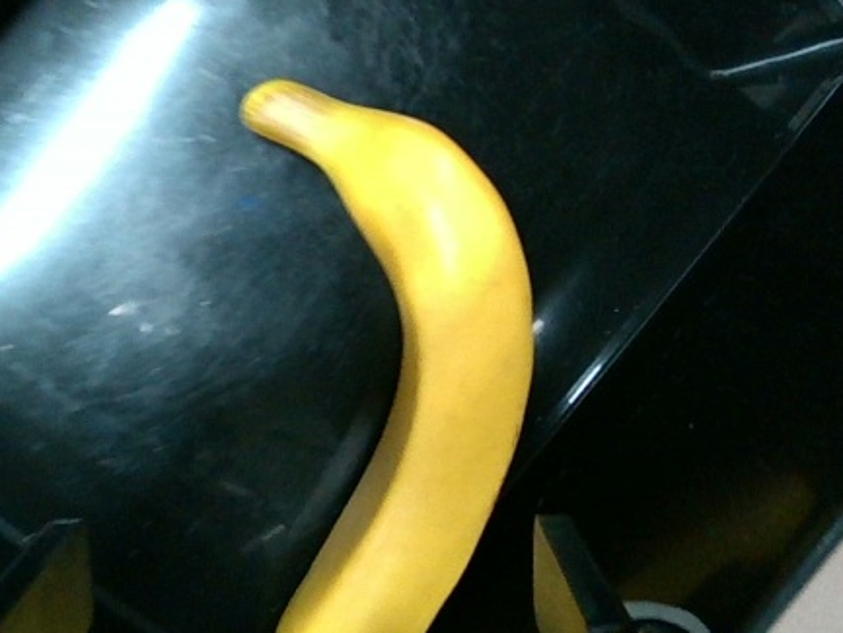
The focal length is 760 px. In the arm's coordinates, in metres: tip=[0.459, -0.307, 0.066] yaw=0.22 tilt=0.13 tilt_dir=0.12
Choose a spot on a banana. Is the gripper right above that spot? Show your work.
Banana: pixel (425, 207)
Where the gripper would land: (301, 424)
Gap right in the picture ≈ 0.033 m
Gap up in the picture ≈ 0.069 m
Picture right, in the arm's axes = (cos(yaw), sin(yaw)) = (cos(0.22), sin(0.22)) = (0.976, 0.218)
Picture up, in the arm's axes = (-sin(yaw), cos(yaw)) = (-0.218, 0.976)
Move = gap right × picture right + gap up × picture up = 0.033 × (0.976, 0.218) + 0.069 × (-0.218, 0.976) = (0.017, 0.075) m
Goal = tip + move = (0.459, -0.307) + (0.017, 0.075) = (0.476, -0.232) m
Length of the move = √(0.017² + 0.075²) = 0.077 m
Lined up (within 0.02 m)? 0.077 ≥ 0.02, so no
